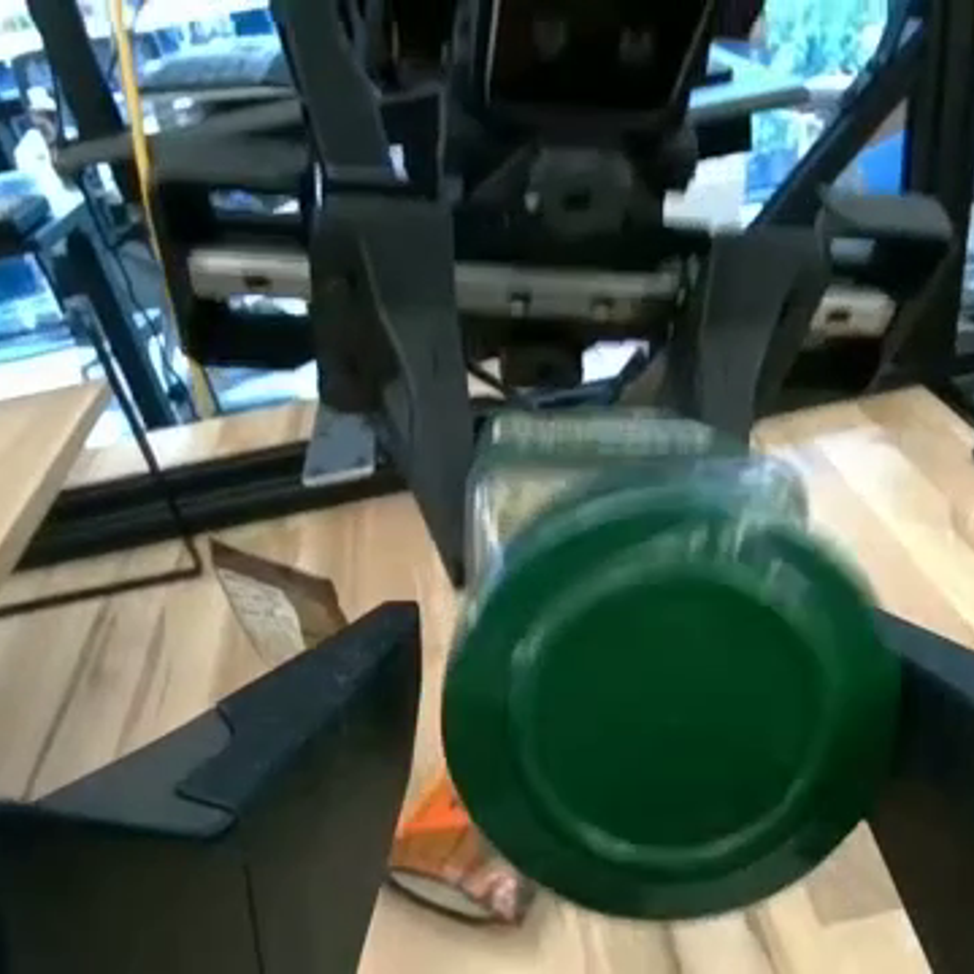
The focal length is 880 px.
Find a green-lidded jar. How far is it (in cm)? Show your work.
Pixel: (669, 718)
Edge pixels: (456, 641), (896, 698)
Size in the image = sqrt((896 - 456)^2 + (698 - 641)^2) = 444 px
Real size: about 4.2 cm
Depth = focal length * real size / size in the image = 880 * 4.2 / 444 = 8.3 cm
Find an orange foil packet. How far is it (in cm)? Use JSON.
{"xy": [453, 875], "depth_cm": 34.4}
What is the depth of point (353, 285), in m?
0.18
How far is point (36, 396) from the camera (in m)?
0.49
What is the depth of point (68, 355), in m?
2.93
